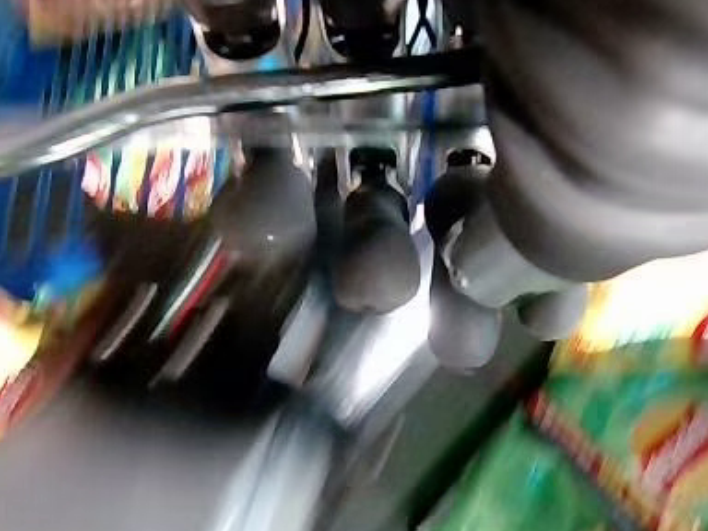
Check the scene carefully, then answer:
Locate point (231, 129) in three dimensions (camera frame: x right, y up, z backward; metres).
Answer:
(-0.024, 0.026, -0.117)

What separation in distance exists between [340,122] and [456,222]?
34 mm

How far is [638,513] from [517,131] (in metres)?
0.45

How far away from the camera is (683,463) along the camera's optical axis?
411mm

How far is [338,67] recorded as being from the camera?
99 millimetres

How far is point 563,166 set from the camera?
63 mm

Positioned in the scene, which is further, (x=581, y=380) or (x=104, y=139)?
(x=581, y=380)

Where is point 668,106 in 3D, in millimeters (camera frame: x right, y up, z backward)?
(28, 14, -51)

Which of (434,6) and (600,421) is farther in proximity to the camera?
(600,421)

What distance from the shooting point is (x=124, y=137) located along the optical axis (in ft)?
0.36

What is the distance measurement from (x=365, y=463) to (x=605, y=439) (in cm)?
22.0

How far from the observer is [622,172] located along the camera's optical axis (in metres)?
0.06

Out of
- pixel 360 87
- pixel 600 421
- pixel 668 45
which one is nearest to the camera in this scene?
pixel 668 45

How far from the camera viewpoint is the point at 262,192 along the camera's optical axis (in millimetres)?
110

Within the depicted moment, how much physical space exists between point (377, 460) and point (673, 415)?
24.1 centimetres

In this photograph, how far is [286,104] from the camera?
0.10 meters

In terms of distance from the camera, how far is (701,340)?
1.143 feet
